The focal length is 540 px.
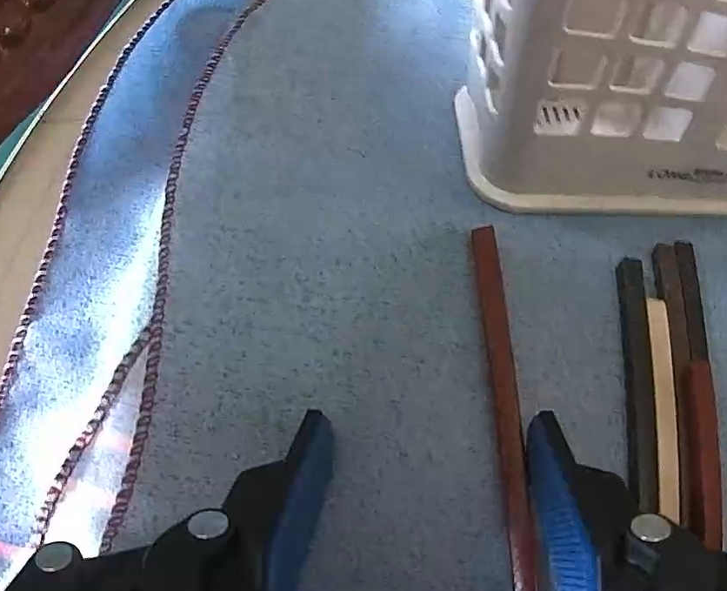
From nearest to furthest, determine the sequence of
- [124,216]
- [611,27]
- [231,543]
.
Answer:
[231,543]
[611,27]
[124,216]

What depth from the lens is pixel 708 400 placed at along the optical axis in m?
0.120

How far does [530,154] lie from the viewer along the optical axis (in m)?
0.146

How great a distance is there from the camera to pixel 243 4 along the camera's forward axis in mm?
191

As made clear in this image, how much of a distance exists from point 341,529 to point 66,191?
13.4 centimetres

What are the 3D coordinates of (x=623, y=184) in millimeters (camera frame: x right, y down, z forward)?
(83, -36, 155)

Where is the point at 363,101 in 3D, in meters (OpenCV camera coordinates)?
(-0.001, -0.067, 0.177)

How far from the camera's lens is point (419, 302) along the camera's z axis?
0.468 ft

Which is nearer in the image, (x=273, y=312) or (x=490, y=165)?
(x=273, y=312)

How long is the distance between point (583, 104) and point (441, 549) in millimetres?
118

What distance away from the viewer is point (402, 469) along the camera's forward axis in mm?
120

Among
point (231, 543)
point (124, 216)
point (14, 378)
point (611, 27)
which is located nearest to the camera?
point (231, 543)

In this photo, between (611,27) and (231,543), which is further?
(611,27)

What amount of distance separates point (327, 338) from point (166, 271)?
0.154 ft

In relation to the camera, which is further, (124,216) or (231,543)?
(124,216)

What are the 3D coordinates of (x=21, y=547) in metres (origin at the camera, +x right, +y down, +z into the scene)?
(-0.090, 0.063, 0.106)

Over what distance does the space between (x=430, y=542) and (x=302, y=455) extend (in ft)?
0.120

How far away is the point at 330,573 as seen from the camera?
10.7 cm

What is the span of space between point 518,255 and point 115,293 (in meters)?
0.117

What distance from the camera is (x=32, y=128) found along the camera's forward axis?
0.832 metres

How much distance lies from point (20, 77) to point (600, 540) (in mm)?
150

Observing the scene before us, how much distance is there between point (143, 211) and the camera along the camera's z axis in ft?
0.499

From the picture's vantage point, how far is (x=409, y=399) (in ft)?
0.423
